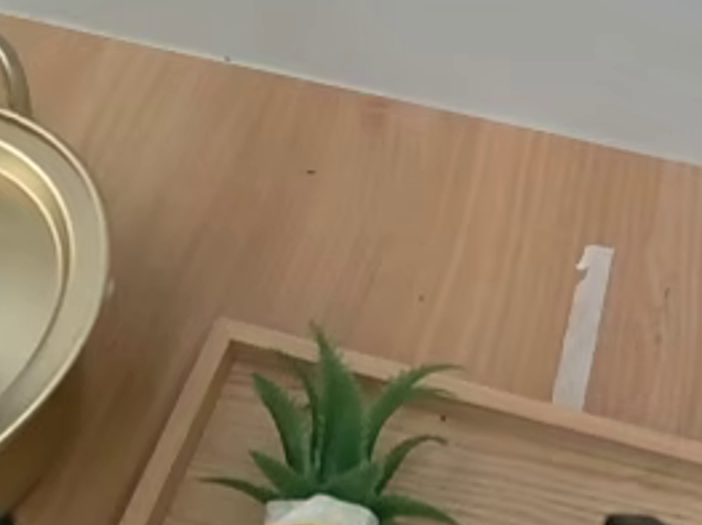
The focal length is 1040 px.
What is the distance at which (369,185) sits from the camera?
44.5cm

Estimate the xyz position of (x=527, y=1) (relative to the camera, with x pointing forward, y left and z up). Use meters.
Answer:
(0.410, -0.070, 0.104)

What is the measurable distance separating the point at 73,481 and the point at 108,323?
6.6cm

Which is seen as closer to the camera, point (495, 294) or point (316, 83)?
point (495, 294)

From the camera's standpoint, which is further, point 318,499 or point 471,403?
point 471,403

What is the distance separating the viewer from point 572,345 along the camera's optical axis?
0.396 m

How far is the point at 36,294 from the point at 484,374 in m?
0.162

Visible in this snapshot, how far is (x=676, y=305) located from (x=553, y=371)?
0.197ft

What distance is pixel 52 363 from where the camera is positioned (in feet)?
1.028

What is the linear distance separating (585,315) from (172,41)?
0.233 m

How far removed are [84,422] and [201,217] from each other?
10.0 centimetres

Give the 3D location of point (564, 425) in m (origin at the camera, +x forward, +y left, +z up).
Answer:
(0.352, -0.074, -0.056)

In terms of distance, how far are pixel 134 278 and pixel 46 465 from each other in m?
0.087

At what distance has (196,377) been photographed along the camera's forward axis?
36.8 centimetres

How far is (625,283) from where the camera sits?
41.1 centimetres

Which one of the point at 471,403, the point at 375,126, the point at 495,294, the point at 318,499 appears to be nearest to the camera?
the point at 318,499

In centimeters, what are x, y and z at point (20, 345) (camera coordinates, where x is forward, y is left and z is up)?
(32.0, 9.9, -2.5)

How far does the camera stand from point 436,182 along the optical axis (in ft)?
1.460

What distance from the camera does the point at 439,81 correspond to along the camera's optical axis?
45.9 cm

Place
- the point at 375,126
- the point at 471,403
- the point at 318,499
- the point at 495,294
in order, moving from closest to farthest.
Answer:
the point at 318,499
the point at 471,403
the point at 495,294
the point at 375,126

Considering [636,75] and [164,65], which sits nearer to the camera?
[636,75]

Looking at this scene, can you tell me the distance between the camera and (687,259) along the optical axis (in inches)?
16.40

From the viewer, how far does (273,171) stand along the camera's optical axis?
0.452m
